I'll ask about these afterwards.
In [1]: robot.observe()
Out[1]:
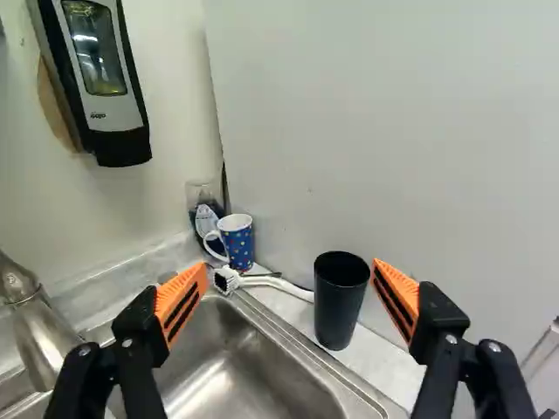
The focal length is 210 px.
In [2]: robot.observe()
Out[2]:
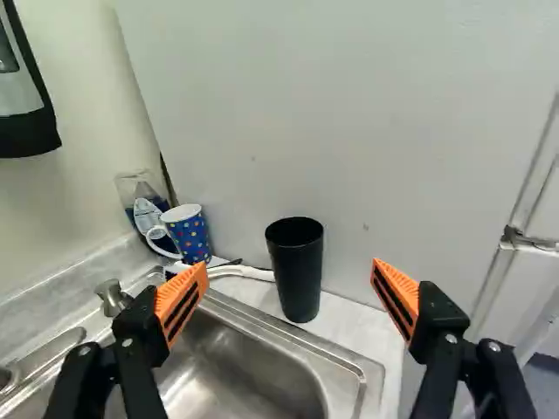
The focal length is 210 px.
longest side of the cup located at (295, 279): 18.7 cm.
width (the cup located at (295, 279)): 7.6 cm.
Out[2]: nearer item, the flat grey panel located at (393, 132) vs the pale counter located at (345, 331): The flat grey panel.
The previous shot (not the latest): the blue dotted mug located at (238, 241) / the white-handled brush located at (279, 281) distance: 14.1 cm.
